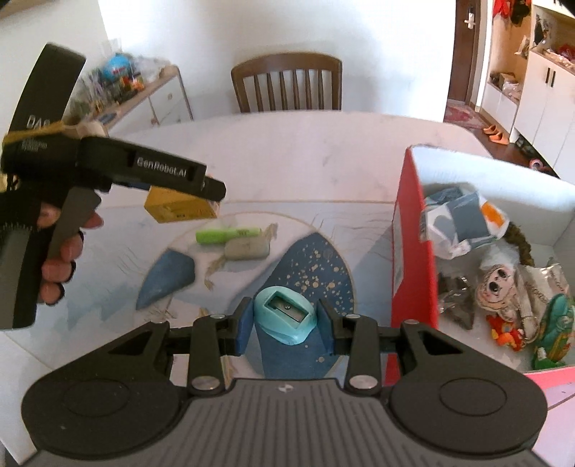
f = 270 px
| the grey eraser at (247, 248) depth from viewpoint (cm) | 29.1 |
| foreground pick, point (429, 270) vs the red cardboard box at (413, 259) | point (429, 270) |
| the light-blue pencil sharpener at (285, 316)/the wooden chair at (287, 62) farther from lens | wooden chair |
| camera-nearest of the green highlighter at (226, 234) and the yellow box at (179, 210) | yellow box |
| point (189, 197) depth (from camera) (cm) | 21.9 |
| the red-orange toy at (507, 332) depth value (cm) | 18.3 |
| the table at (287, 161) distance from lens (cm) | 41.5 |
| the blue-and-white crumpled packet at (463, 219) camera depth (cm) | 22.0 |
